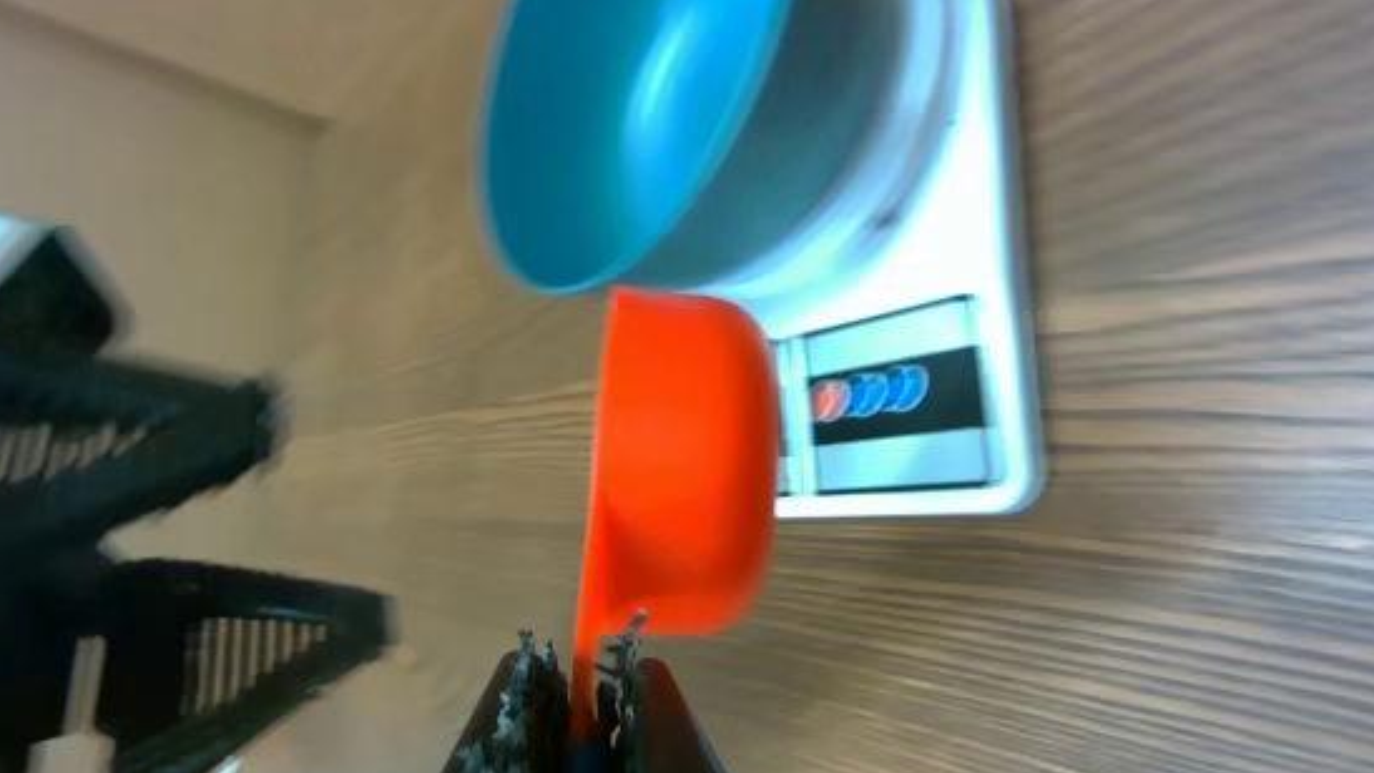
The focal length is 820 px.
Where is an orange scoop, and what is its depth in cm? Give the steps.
Pixel: (687, 412)
Edge pixels: (591, 513), (771, 530)
Apparent span = √((771 - 591)² + (530 - 513)²) = 181 px
Physical span ≈ 2.5 cm
Depth = focal length · physical span / apparent span = 820 · 2.5 / 181 = 11.3 cm
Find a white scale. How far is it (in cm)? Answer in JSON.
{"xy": [887, 299], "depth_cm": 25.7}
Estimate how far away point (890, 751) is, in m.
0.257
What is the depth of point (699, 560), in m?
0.108
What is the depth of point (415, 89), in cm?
71.7
